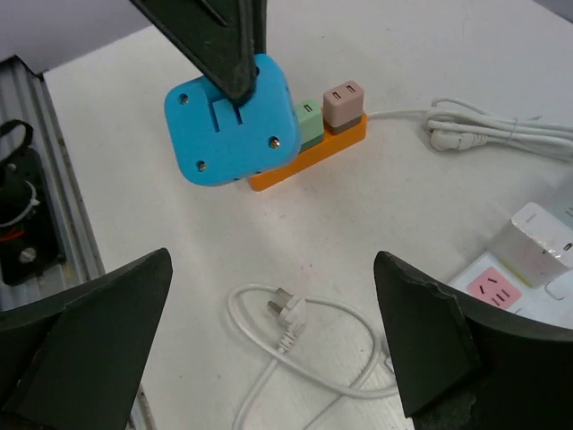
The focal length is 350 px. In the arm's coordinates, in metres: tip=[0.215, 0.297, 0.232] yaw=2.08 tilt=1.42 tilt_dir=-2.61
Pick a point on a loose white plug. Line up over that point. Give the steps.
Loose white plug: pixel (288, 328)
Going straight down, the gripper lands at: (310, 350)
Error right in the picture ≈ -0.019 m
Error up in the picture ≈ 0.016 m
Picture right, in the arm's axes = (cos(yaw), sin(yaw)) = (cos(2.08), sin(2.08)) = (-0.487, 0.873)
Picture up, in the arm's axes = (-sin(yaw), cos(yaw)) = (-0.873, -0.487)
Move = error right * picture right + error up * picture up = -0.019 * (-0.487, 0.873) + 0.016 * (-0.873, -0.487) = (-0.005, -0.024) m
New position = tip + move = (0.215, 0.297) + (-0.005, -0.024) = (0.210, 0.273) m
Length of the move = sqrt((-0.005)^2 + (-0.024)^2) = 0.025 m
Lined up already (within 0.02 m)? 0.025 >= 0.02, so no
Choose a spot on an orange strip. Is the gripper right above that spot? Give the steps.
Orange strip: pixel (309, 154)
Going straight down, the gripper lands at: (310, 350)
Error right in the picture ≈ 0.006 m
Error up in the picture ≈ 0.211 m
Picture right, in the arm's axes = (cos(yaw), sin(yaw)) = (cos(2.08), sin(2.08)) = (-0.487, 0.873)
Picture up, in the arm's axes = (-sin(yaw), cos(yaw)) = (-0.873, -0.487)
Move = error right * picture right + error up * picture up = 0.006 * (-0.487, 0.873) + 0.211 * (-0.873, -0.487) = (-0.187, -0.098) m
New position = tip + move = (0.215, 0.297) + (-0.187, -0.098) = (0.028, 0.199) m
Length of the move = sqrt((-0.187)^2 + (-0.098)^2) = 0.211 m
Lined up (within 0.02 m)? 0.211 >= 0.02, so no
